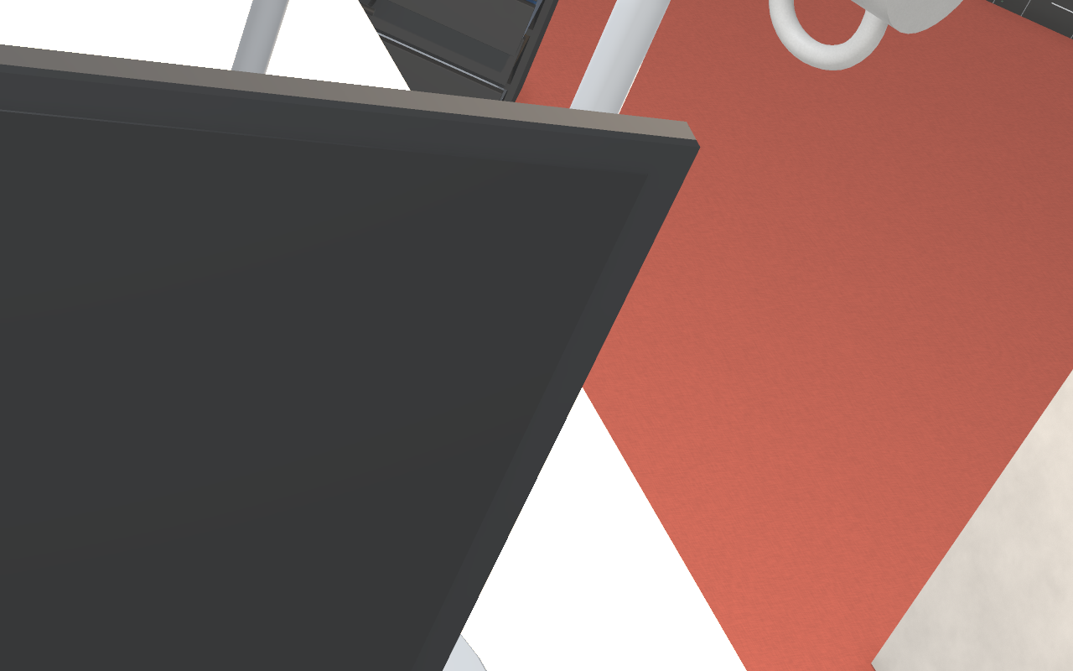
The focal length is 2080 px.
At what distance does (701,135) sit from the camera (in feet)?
10.298

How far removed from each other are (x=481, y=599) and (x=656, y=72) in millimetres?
2346

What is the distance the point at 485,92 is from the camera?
9.395 ft

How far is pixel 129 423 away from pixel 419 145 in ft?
0.287

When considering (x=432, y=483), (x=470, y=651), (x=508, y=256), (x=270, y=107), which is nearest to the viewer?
(x=270, y=107)

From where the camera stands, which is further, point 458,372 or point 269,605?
point 269,605

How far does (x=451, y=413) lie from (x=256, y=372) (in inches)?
1.91

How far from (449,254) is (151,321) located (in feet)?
0.201

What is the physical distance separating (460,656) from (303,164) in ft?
1.774

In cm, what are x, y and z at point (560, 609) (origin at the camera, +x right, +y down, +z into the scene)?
(1.1, 12.8, 97.1)

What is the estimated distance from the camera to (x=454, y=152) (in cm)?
40.5

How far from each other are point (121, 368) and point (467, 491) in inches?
3.71

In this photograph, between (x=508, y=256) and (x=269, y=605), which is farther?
(x=269, y=605)

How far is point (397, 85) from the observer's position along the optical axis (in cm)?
125.5

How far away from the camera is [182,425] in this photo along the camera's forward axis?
43.5 cm

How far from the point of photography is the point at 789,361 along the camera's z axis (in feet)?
9.126

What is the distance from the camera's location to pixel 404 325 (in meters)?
0.434

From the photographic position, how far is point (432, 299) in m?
0.431

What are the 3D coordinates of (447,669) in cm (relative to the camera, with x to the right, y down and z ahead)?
(-3.9, 14.5, 90.0)

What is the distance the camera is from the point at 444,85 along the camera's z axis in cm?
287.2

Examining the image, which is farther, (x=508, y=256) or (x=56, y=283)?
(x=508, y=256)

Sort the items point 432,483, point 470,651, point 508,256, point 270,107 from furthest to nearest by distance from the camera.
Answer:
point 470,651 → point 432,483 → point 508,256 → point 270,107

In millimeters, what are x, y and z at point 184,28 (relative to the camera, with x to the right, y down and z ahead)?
(-206, -180, 1221)
